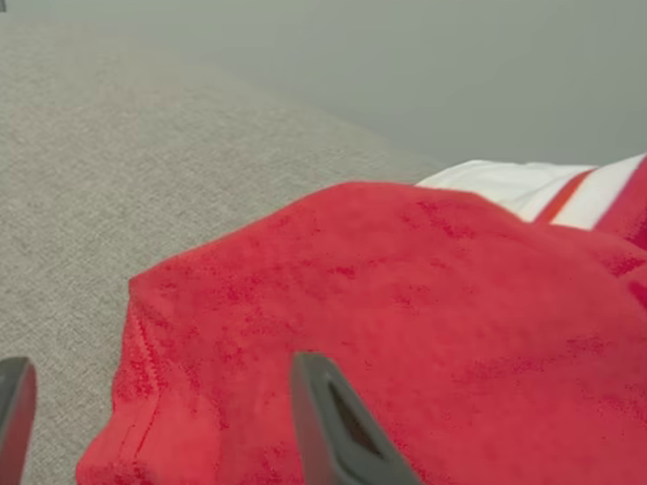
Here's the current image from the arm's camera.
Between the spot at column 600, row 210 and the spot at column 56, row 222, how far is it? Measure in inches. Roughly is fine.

8 in

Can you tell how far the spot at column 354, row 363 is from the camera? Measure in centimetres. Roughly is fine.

15 cm

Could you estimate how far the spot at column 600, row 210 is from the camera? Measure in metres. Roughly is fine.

0.18 m

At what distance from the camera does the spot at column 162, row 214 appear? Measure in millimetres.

279 mm

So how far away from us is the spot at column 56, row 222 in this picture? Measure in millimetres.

262 mm

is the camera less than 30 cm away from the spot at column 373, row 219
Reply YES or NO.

YES

